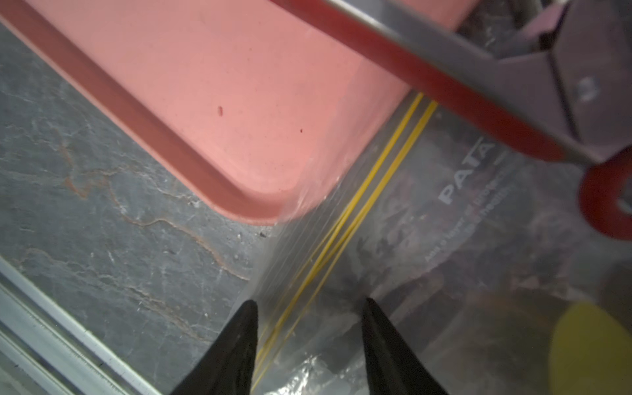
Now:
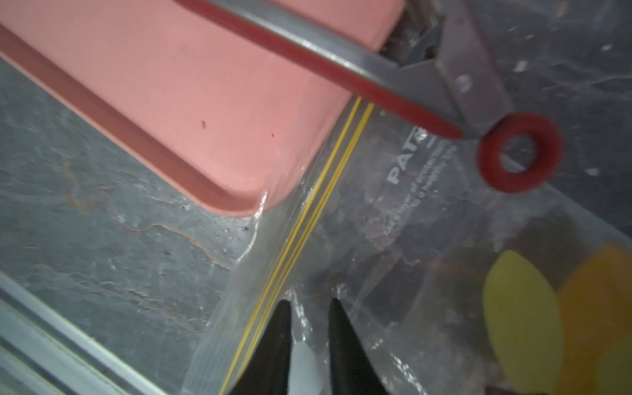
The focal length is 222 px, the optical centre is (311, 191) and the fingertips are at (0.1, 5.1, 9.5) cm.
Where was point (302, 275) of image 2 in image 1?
[324, 294]
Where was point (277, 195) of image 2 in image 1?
[304, 204]
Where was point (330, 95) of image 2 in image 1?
[383, 89]
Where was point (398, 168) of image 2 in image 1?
[453, 186]
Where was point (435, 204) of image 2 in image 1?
[491, 231]
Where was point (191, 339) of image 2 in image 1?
[193, 346]
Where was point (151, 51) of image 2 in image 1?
[163, 18]
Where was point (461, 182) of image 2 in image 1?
[531, 211]
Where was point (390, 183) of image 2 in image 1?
[441, 202]
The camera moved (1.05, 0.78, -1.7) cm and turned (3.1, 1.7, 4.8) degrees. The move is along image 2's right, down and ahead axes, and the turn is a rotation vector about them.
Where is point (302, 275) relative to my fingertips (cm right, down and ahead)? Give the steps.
Same point in image 1: (324, 294)
Lens distortion: small
Without the rotation = (324, 294) rotated by (-3.1, -1.7, -4.8) degrees = (327, 308)
Parallax in y = 308 - 275 = 33 px
Pixels from centre = 308 - 191 = 117 px
Depth = (focal length * move down - pixels from centre * move ahead) / parallax = (222 * 0.78 - 117 * (-1.7)) / 33 = (173.16 - (-198.9)) / 33 = 372.06 / 33 = 11.3 cm
Right of the camera: about -0.4 cm
Down from the camera: about 4.0 cm
From the fingertips = (right, down, depth) - fingertips = (-0.4, 4.0, 11.3) - (0.1, 5.1, 9.5) = (-0.5, -1.1, 1.8) cm
Between the fingers? no
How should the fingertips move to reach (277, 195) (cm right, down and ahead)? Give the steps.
Same point in image 1: (304, 204)
Lens distortion: small
Without the rotation = (304, 204) rotated by (-3.1, -1.7, -4.8) degrees = (299, 217)
Parallax in x = 299 - 277 = 22 px
Pixels from centre = 299 - 311 = -12 px
Depth = (focal length * move right - pixels from centre * move ahead) / parallax = (222 * 1.05 - (-12) * (-1.7)) / 22 = (233.1 - 20.4) / 22 = 212.7 / 22 = 9.7 cm
Right of the camera = (x - centre x) * depth / focal length = (277 - 311) * 9.7 / 222 = -1.5 cm
Down from the camera = (y - centre y) * depth / focal length = (195 - 191) * 9.7 / 222 = 0.2 cm
From the fingertips = (right, down, depth) - fingertips = (-1.5, 0.2, 9.7) - (0.1, 5.1, 9.5) = (-1.6, -4.9, 0.2) cm
Between the fingers? no
